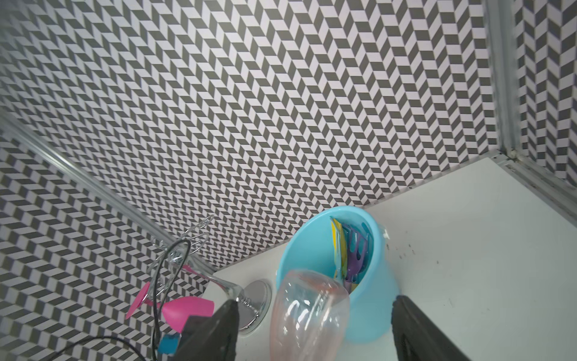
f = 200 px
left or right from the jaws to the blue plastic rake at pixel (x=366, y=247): right
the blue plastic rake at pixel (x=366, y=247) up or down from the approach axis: down
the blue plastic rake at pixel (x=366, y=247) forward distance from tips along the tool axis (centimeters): 24
